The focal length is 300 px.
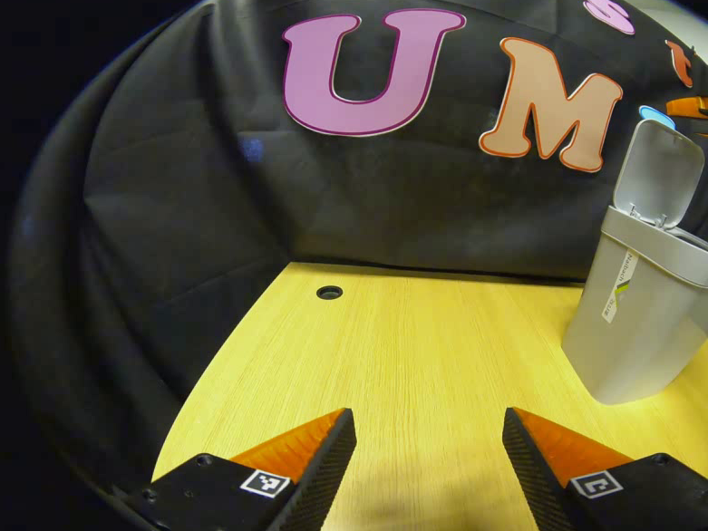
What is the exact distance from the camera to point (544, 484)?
0.055 metres

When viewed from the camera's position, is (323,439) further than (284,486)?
Yes

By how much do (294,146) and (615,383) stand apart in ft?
2.252

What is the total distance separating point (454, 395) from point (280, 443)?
0.300m

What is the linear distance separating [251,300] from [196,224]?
0.784ft

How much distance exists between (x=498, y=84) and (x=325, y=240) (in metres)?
0.484

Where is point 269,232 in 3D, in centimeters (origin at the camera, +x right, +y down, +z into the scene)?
(-18.9, -8.4, 62.3)

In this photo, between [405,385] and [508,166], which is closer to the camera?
[405,385]

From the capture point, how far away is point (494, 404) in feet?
1.002

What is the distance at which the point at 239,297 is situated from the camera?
62.3 cm

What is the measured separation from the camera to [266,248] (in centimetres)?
64.1

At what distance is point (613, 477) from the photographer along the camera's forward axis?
0.123 ft

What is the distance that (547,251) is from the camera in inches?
20.92

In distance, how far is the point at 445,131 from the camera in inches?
17.43

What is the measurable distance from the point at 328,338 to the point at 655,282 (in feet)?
1.573

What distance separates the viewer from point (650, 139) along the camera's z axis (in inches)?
8.07

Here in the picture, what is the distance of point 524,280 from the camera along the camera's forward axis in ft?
2.015

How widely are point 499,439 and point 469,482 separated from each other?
2.99 inches

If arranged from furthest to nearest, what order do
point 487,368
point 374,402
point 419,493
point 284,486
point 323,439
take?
1. point 487,368
2. point 374,402
3. point 419,493
4. point 323,439
5. point 284,486

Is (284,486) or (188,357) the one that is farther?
(188,357)

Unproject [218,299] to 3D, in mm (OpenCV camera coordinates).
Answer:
(-300, 73, 585)

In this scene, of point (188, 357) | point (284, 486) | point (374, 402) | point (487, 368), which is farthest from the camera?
point (188, 357)

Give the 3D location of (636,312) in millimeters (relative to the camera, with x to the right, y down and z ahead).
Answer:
(330, 55, 218)
